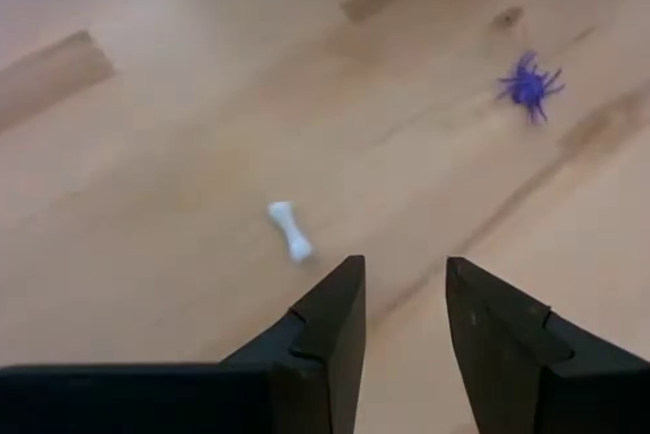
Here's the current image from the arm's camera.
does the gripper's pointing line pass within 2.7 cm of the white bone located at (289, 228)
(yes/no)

no

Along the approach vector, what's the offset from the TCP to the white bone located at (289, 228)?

6.3 cm

